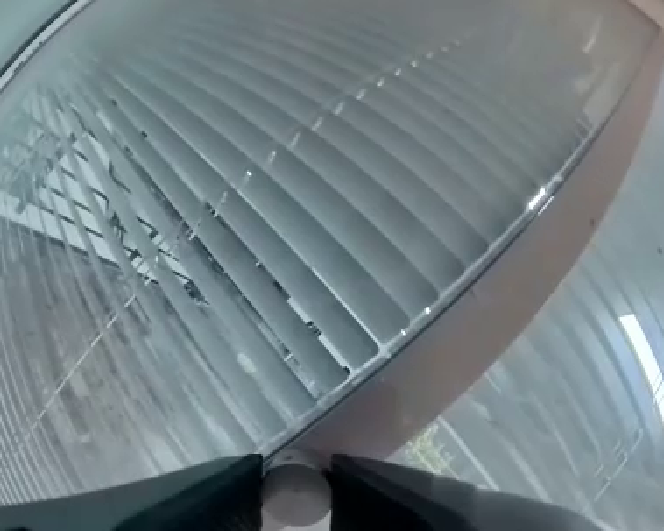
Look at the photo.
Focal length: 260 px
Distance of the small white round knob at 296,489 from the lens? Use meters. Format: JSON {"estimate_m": 0.081}
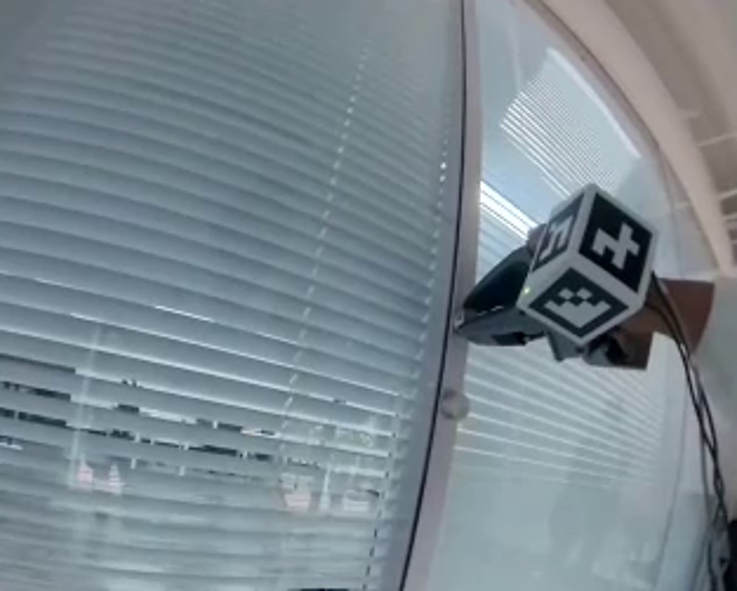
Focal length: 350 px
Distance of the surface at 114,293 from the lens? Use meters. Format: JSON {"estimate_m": 0.268}
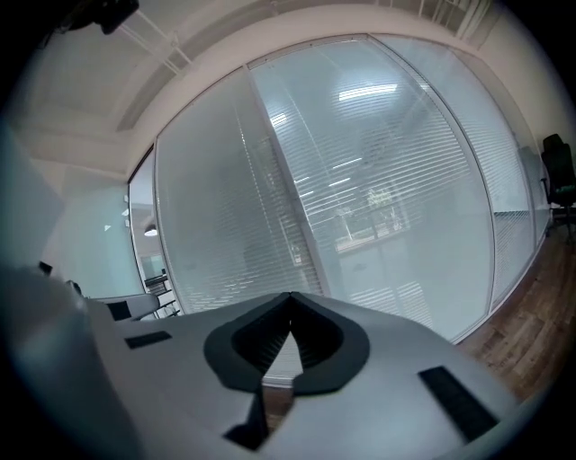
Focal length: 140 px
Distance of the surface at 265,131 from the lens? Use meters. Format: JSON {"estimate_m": 0.662}
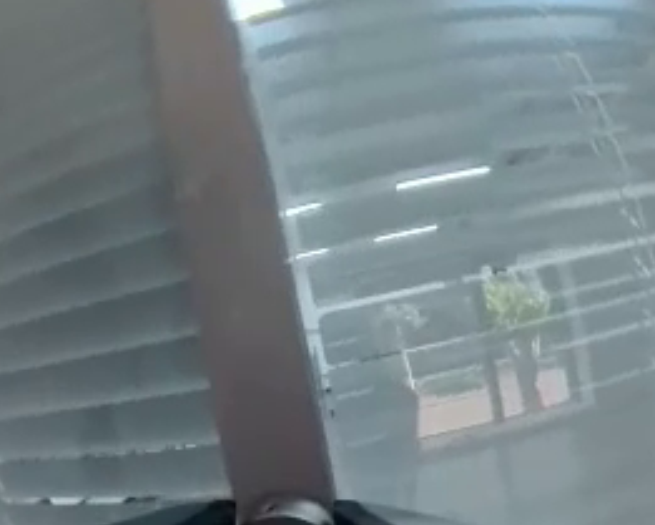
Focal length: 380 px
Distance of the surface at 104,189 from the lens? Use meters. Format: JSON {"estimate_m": 0.159}
